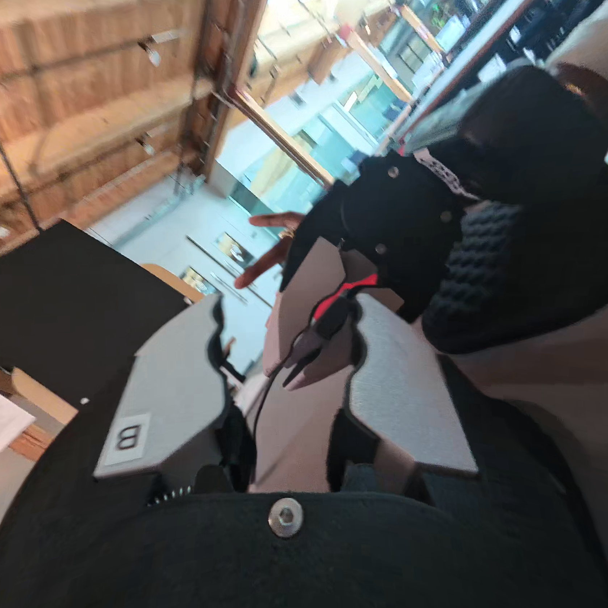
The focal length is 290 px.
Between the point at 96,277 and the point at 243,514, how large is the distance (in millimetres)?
710

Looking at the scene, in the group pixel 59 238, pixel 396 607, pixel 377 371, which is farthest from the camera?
pixel 59 238

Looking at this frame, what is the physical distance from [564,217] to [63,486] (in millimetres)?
265

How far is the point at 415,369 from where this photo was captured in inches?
3.36

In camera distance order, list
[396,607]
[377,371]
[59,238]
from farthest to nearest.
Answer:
[59,238] → [377,371] → [396,607]

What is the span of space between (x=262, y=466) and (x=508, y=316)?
0.952 feet

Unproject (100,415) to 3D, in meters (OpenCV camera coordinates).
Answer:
(-0.050, 0.028, 0.068)

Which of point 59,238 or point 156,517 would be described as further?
point 59,238

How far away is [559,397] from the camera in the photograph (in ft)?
0.457

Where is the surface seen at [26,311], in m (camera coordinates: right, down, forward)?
(-0.537, 0.015, 0.532)

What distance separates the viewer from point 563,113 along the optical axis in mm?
87

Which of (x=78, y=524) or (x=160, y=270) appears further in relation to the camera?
(x=160, y=270)

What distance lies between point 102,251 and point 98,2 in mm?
3070

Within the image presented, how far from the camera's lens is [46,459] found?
0.190ft

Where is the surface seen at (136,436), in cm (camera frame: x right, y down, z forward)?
(-3.9, 3.1, 6.3)

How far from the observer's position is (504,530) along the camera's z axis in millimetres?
51

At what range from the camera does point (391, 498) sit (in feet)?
0.167

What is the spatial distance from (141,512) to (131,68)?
15.493ft

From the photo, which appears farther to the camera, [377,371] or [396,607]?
[377,371]

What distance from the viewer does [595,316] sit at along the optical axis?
6.05 inches

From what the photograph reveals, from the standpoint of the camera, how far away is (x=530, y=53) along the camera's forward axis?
7.224 ft

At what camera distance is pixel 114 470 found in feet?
0.186
